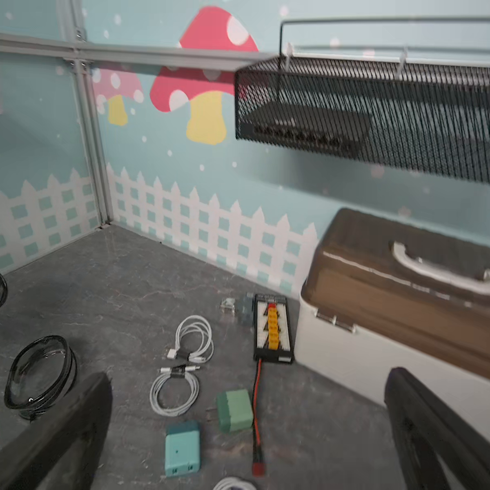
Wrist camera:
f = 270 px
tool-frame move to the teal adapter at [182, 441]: 78 millimeters left, 271 millimeters down and 133 millimeters forward
